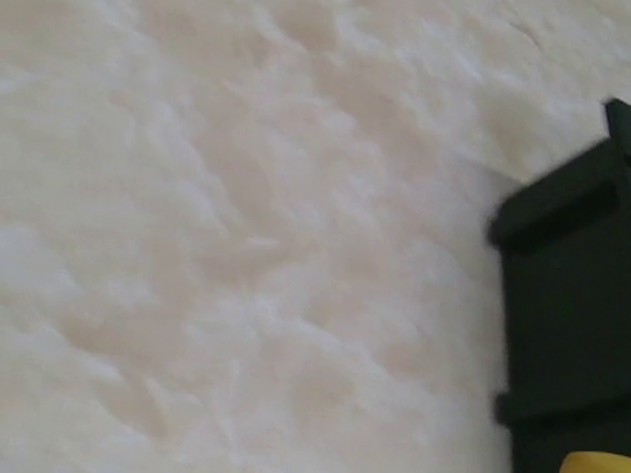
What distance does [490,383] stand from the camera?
0.303m

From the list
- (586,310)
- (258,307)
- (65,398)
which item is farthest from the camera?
(586,310)

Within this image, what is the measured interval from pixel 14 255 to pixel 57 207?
0.082ft

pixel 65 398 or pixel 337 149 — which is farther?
pixel 337 149

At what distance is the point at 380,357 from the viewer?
0.911 ft

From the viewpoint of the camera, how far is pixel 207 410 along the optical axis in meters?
0.229

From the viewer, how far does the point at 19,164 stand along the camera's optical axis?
9.04 inches

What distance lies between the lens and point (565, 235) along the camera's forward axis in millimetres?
305

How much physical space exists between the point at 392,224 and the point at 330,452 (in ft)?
0.372

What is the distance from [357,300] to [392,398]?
0.043 metres

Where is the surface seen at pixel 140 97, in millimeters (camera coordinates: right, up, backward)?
(-74, 59, -270)

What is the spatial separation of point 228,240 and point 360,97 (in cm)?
12.0

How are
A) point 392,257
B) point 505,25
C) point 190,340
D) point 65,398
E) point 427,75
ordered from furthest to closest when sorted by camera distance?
point 505,25
point 427,75
point 392,257
point 190,340
point 65,398

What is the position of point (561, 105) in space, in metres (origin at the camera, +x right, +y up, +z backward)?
(0.152, 0.082, -0.432)

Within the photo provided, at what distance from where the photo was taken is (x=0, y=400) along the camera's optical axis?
0.194 meters

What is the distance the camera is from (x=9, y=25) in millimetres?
251

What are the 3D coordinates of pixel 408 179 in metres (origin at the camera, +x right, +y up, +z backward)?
(0.045, 0.028, -0.332)

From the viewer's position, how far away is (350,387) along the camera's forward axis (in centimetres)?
26.3

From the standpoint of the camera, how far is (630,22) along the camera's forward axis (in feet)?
1.747

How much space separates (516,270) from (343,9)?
166 millimetres

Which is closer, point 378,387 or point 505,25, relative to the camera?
point 378,387

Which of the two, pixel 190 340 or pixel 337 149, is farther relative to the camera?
pixel 337 149

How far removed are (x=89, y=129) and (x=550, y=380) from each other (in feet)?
0.698
